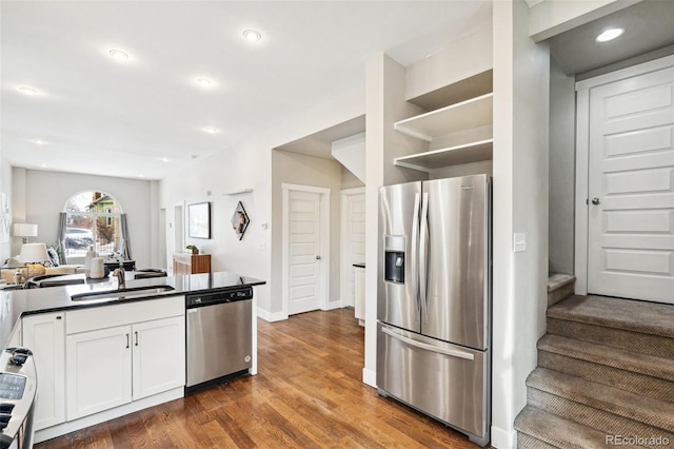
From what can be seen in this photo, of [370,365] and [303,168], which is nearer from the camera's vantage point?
[370,365]

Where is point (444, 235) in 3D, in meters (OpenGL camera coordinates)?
(0.74, -0.08, -2.24)

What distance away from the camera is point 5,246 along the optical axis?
22.7ft

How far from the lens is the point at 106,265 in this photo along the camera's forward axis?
167 inches

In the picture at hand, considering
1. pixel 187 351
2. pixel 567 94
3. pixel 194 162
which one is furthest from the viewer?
pixel 194 162

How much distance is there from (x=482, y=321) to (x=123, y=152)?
720 centimetres

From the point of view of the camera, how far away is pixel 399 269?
8.43 ft

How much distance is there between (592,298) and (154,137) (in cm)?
635

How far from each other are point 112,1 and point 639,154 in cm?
422

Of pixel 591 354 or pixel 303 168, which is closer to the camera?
pixel 591 354

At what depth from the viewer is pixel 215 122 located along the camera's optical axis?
189 inches

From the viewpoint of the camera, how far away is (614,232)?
290cm

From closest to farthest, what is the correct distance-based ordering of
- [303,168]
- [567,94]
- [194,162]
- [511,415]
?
[511,415], [567,94], [303,168], [194,162]

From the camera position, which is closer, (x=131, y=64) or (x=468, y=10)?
(x=468, y=10)

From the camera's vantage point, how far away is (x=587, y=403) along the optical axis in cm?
200

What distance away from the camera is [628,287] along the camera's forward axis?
111 inches

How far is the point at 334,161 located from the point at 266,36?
305 cm

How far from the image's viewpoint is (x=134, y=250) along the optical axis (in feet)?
32.4

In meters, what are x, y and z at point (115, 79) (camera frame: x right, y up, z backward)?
(-2.29, 1.49, -3.36)

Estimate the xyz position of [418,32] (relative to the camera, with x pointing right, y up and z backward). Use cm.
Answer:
(65, 154, -261)

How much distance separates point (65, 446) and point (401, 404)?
7.45 ft

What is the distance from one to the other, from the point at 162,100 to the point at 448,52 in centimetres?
329

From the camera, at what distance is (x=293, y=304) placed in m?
5.14
